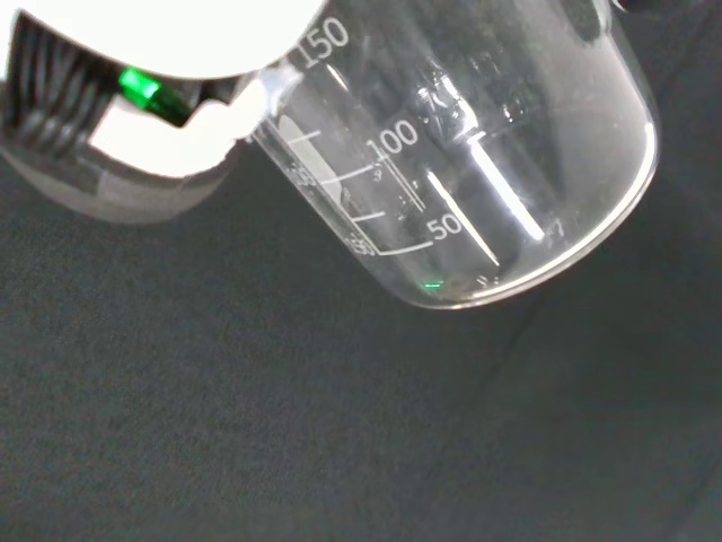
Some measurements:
Give me the depth of the cloth at x=227, y=428. [centimetres]

about 30.3 centimetres

Estimate how far the point at x=671, y=52 lies from the cloth at x=227, y=428 in the physical scene. [centimetres]

about 28.3 centimetres

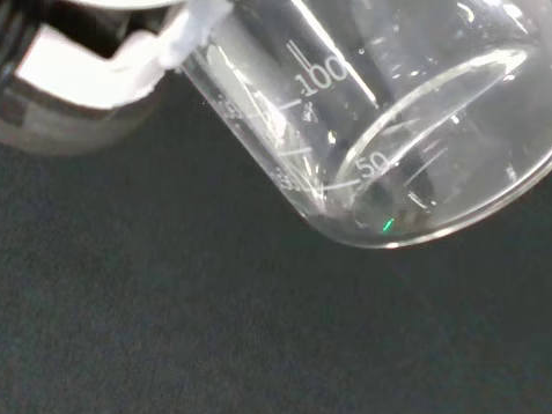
Give me the depth of the point at x=191, y=193. [centimetres]

about 26.0 centimetres

Estimate how far the point at x=146, y=148 lies from the point at x=281, y=288 in the physical scene. [centimetres]

about 7.2 centimetres

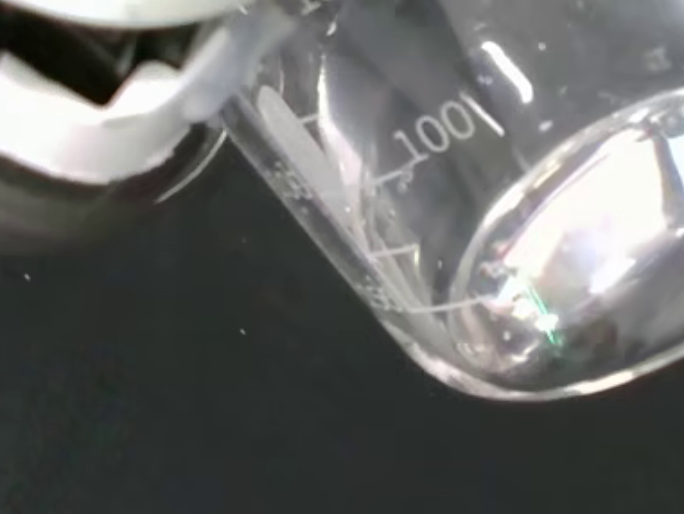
Give me the depth of the point at x=241, y=443. [centimetres]

about 24.9 centimetres

Estimate how far the point at x=295, y=410 lies from the point at x=451, y=475 in the physical scene. [centimetres]

about 3.9 centimetres

